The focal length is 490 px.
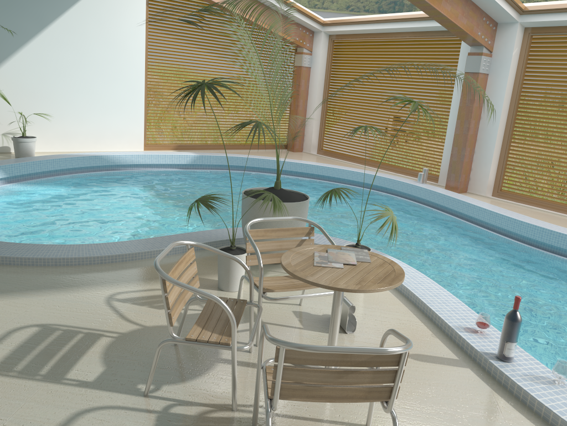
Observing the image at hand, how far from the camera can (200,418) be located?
2.50 m

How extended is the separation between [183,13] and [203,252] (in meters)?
8.04

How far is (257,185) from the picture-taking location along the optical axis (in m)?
9.64

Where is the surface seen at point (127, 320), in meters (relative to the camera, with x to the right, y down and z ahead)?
(-1.09, 0.75, 3.42)

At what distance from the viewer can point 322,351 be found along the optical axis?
185cm

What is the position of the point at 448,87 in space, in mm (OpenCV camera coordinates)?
(3402, -2570, 10107)

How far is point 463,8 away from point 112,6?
6594mm

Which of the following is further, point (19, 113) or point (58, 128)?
point (58, 128)

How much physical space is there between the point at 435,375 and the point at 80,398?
2.08m

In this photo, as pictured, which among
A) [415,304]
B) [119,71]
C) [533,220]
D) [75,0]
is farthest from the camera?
[119,71]

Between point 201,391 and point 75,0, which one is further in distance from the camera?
point 75,0

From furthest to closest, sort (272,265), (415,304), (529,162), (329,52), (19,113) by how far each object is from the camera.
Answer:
1. (529,162)
2. (329,52)
3. (19,113)
4. (272,265)
5. (415,304)

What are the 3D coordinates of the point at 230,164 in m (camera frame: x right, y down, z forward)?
(-1.19, -1.07, 10.89)

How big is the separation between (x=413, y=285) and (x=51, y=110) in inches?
319

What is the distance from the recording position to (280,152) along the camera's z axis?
42.0 ft

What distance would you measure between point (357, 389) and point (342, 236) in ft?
15.6

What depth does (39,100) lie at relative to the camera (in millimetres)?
9346

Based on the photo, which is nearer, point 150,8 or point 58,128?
point 58,128

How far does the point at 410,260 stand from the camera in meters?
6.02

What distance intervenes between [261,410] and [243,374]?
1.14 ft

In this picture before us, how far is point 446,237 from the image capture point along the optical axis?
283 inches

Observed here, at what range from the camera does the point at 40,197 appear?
290 inches

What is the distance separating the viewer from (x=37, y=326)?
3240 millimetres
